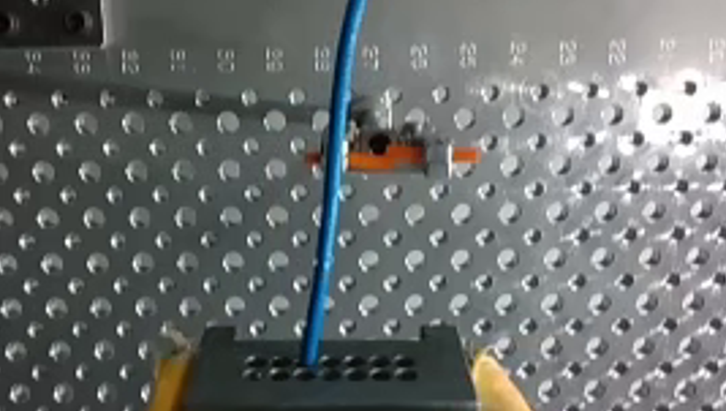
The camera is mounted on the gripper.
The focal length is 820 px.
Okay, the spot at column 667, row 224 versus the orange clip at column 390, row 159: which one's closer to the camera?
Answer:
the orange clip at column 390, row 159
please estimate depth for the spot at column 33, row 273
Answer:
35.3 cm
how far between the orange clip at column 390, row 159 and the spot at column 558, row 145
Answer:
17.7 cm
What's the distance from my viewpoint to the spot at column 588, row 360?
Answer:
36.7 cm
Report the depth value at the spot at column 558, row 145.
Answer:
35.2 cm
